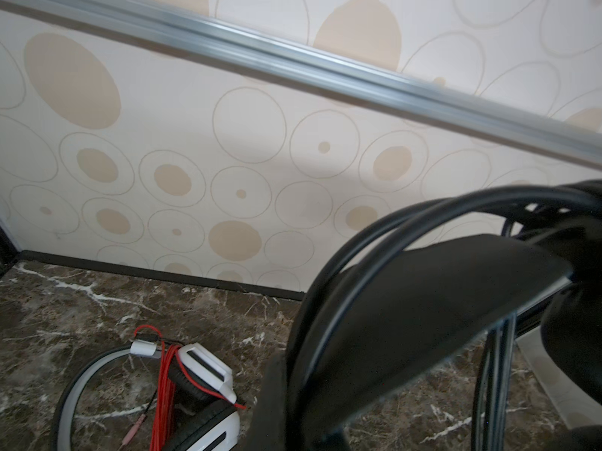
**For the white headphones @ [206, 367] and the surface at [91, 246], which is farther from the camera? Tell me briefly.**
The surface at [91, 246] is further.

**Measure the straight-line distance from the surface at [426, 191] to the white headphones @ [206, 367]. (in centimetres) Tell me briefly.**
About 42.6 cm apart.

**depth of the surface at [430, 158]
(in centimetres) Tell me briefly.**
About 39.6 cm from the camera.

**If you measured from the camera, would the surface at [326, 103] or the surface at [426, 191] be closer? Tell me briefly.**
The surface at [326, 103] is closer.

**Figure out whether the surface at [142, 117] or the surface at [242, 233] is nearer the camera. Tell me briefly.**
That would be the surface at [142, 117].

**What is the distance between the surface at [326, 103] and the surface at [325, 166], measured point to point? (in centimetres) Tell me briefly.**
That's roughly 9.2 cm.

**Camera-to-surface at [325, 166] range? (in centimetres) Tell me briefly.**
The camera is 40.3 cm from the surface at [325, 166].

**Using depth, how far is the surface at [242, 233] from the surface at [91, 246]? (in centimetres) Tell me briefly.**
The distance is about 30.5 cm.

